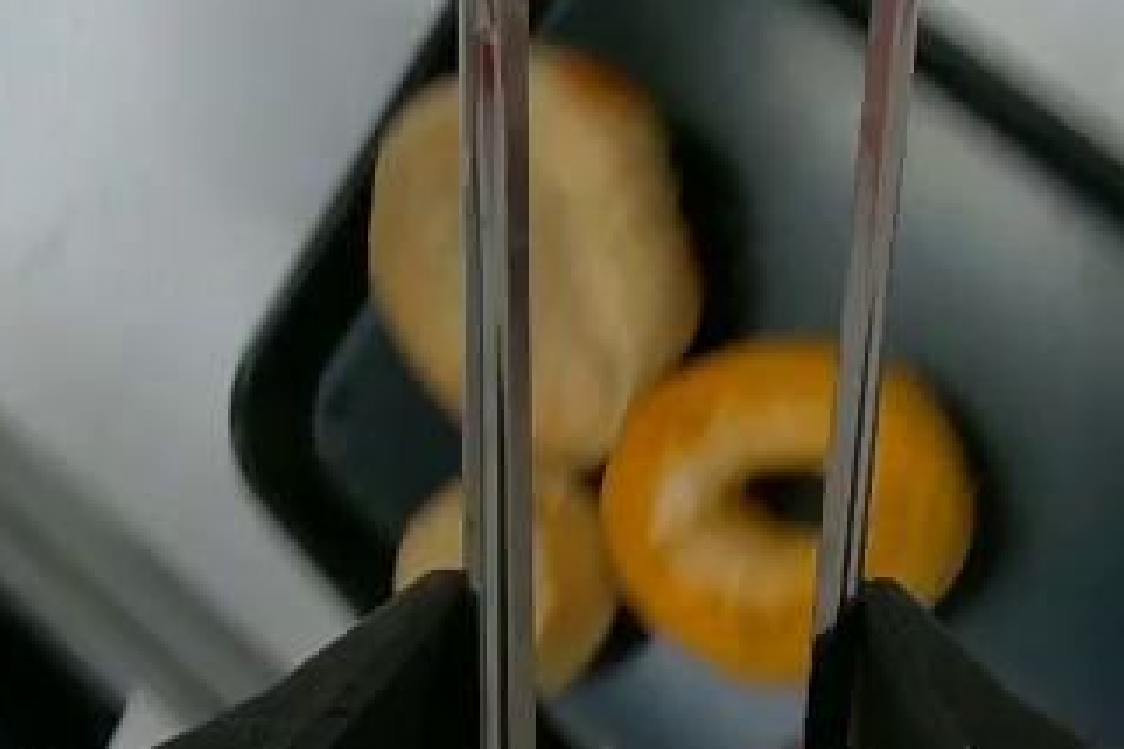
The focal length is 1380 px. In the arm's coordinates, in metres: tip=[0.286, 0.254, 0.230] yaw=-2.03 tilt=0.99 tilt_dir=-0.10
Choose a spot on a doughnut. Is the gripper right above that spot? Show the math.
Doughnut: pixel (684, 551)
Where the gripper would land: (1117, 526)
Error right in the picture ≈ -0.101 m
Error up in the picture ≈ -0.006 m
Picture right, in the arm's axes = (cos(yaw), sin(yaw)) = (cos(-2.03), sin(-2.03)) = (-0.443, -0.896)
Picture up, in the arm's axes = (-sin(yaw), cos(yaw)) = (0.896, -0.443)
Move = error right × picture right + error up × picture up = -0.101 × (-0.443, -0.896) + (-0.006) × (0.896, -0.443) = (0.039, 0.093) m
New position = tip + move = (0.286, 0.254) + (0.039, 0.093) = (0.325, 0.347) m
Length of the move = √(0.039² + 0.093²) = 0.101 m
Lined up (within 0.02 m)? 0.101 ≥ 0.02, so no
